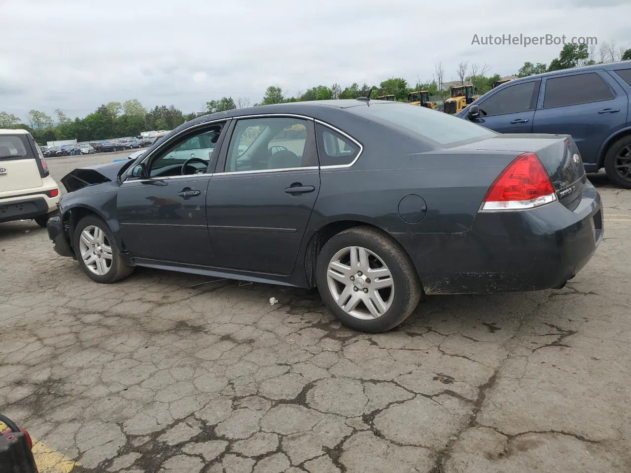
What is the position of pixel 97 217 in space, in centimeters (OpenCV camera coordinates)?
(-215, -19, 503)

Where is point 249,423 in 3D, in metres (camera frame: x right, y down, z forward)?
(-0.33, 0.93, 2.54)

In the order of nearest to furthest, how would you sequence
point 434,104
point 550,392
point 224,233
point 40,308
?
point 550,392
point 224,233
point 40,308
point 434,104

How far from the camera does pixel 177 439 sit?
2479mm

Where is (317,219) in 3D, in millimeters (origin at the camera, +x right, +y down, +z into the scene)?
(12, -110, 3418)

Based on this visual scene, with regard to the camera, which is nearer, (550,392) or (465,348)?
(550,392)

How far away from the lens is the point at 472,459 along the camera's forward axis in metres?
2.14

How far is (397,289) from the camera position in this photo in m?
3.18

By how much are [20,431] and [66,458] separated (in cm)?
66

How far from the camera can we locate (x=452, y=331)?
3.38 metres

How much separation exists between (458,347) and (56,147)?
66062mm

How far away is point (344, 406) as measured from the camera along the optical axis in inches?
103

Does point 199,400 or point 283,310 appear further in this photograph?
point 283,310

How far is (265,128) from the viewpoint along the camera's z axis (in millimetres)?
3877

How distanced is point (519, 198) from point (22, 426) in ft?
9.71

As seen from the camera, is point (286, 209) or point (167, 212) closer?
point (286, 209)

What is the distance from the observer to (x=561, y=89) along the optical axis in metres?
7.61

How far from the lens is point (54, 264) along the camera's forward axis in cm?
623

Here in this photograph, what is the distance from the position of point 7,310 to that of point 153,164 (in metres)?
1.90

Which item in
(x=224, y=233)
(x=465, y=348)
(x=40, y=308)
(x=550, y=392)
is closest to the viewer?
(x=550, y=392)

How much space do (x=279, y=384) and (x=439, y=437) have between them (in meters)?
0.98

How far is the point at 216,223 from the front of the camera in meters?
3.96

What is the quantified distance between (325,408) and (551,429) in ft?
3.47
